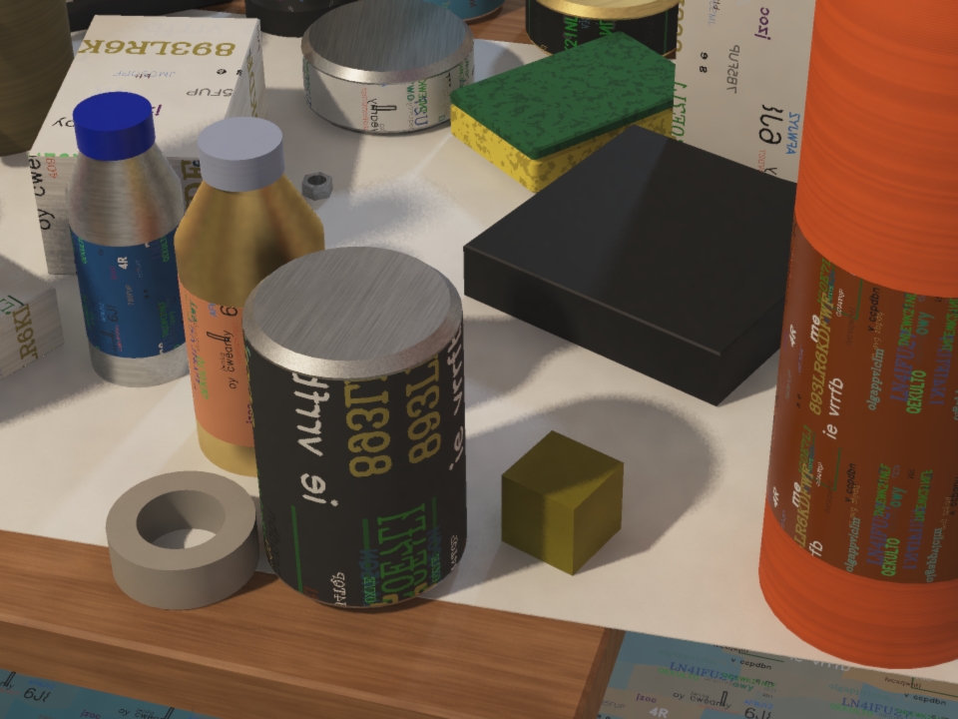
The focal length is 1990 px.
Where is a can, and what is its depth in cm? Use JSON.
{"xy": [386, 65], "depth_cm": 95.1}
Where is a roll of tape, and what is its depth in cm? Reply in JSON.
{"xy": [189, 566], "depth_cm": 69.6}
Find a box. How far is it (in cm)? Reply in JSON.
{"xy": [649, 262], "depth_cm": 83.0}
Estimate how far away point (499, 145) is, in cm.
93.0
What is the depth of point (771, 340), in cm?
81.4
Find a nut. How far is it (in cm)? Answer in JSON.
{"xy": [316, 186], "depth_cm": 91.8}
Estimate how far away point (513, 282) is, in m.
0.834
